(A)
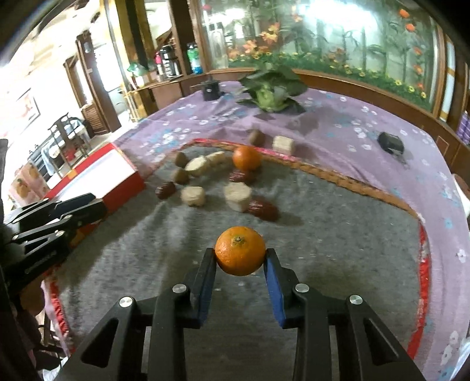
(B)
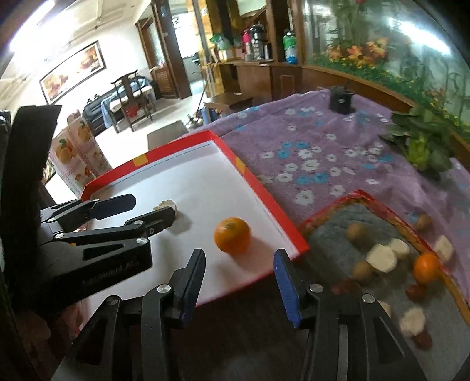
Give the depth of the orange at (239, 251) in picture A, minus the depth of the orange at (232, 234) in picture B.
-1.9 inches.

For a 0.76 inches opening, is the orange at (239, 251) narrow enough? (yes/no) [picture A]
No.

